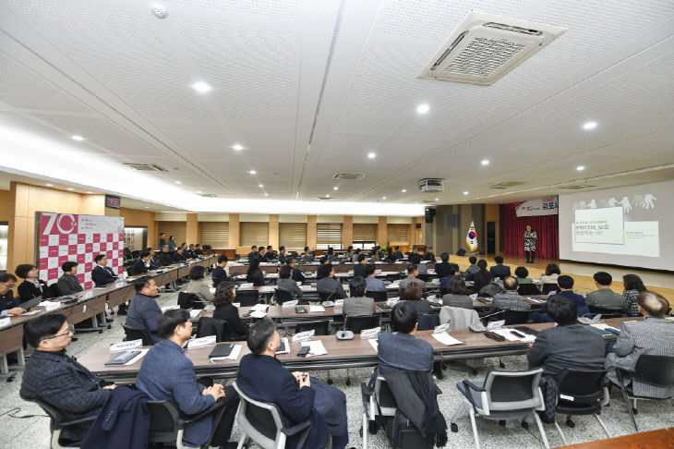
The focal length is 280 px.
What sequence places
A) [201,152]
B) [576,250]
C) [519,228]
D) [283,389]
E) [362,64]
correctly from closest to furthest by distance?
[283,389]
[362,64]
[201,152]
[576,250]
[519,228]

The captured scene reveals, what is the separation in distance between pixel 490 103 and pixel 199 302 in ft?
16.0

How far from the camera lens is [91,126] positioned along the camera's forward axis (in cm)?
411

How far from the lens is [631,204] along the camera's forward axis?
8680 mm

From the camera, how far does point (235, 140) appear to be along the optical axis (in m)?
4.75

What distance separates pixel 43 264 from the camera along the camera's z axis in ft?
20.9

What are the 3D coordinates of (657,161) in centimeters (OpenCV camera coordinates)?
(676, -133, 589)

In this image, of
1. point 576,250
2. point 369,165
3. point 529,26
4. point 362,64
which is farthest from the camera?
point 576,250

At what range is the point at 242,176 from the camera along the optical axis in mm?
7973

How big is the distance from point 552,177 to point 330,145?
6.89 metres

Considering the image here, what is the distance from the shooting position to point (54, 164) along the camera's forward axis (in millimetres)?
5711

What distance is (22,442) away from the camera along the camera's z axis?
7.81ft

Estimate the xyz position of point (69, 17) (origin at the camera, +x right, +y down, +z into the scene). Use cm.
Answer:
(-184, -143, 193)

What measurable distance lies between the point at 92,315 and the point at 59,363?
4221 millimetres

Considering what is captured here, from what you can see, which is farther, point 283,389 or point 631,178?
point 631,178

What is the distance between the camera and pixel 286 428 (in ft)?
5.53

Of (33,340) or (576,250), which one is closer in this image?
(33,340)

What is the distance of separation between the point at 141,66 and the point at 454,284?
13.9 ft

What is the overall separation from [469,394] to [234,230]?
15.3m

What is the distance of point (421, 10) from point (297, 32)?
0.89m

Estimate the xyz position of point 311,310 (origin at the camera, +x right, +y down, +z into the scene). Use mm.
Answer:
(-364, 1236, 4000)

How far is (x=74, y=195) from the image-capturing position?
766 centimetres
